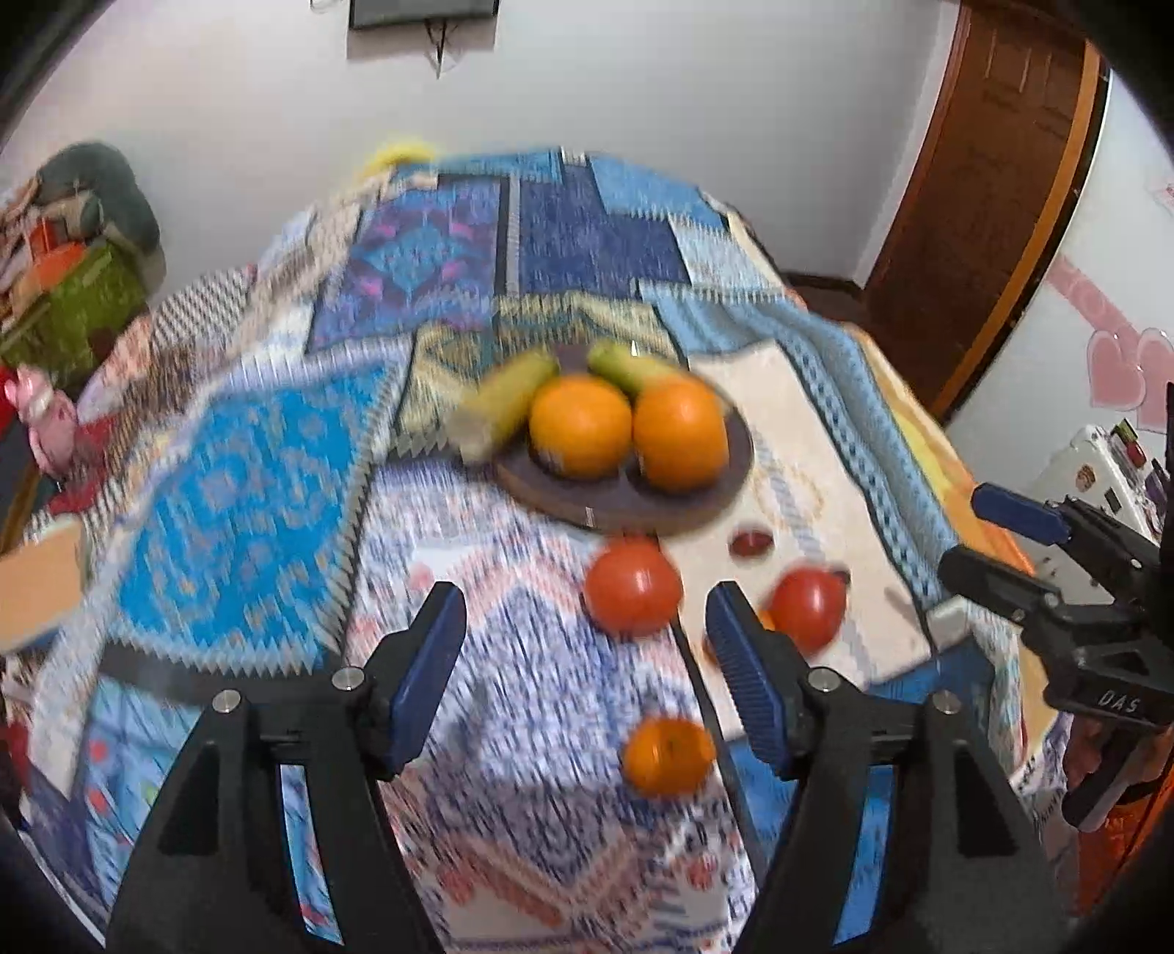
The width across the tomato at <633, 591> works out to 0.044 m.
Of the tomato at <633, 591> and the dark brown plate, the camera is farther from the dark brown plate.
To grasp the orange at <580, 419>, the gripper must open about 0.060 m.
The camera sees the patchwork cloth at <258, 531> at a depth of 0.222 m.
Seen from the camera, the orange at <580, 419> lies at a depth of 0.255 m.
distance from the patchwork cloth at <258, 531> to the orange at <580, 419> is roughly 0.212 m
